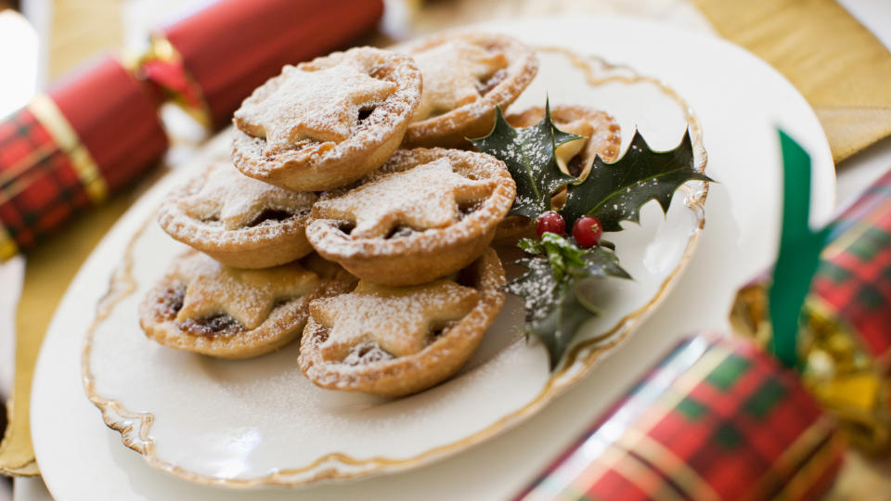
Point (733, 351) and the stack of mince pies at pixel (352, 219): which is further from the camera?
the stack of mince pies at pixel (352, 219)
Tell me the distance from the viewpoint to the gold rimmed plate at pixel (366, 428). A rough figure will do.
339 millimetres
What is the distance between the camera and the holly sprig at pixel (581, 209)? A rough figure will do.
358 millimetres
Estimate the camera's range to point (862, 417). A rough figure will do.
246 millimetres
